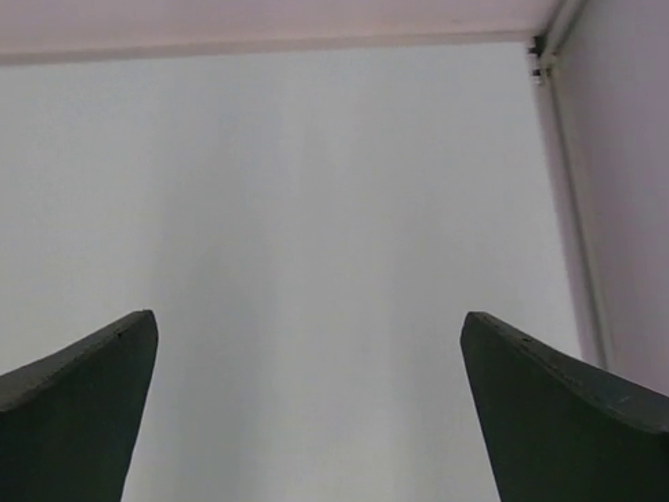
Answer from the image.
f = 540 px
distance camera to the spot at pixel (x=359, y=283) (cm): 50
camera-to-spot at pixel (x=155, y=33) distance (cm): 59
nearest pick (the spot at pixel (x=595, y=98), the spot at pixel (x=668, y=445)): spot at pixel (x=668, y=445)
the spot at pixel (x=374, y=333) distance from lens (cm): 48
farther object (the spot at pixel (x=247, y=17) | the spot at pixel (x=314, y=425)): spot at pixel (x=247, y=17)
dist the spot at pixel (x=314, y=425) to the spot at pixel (x=247, y=17) (cm): 42
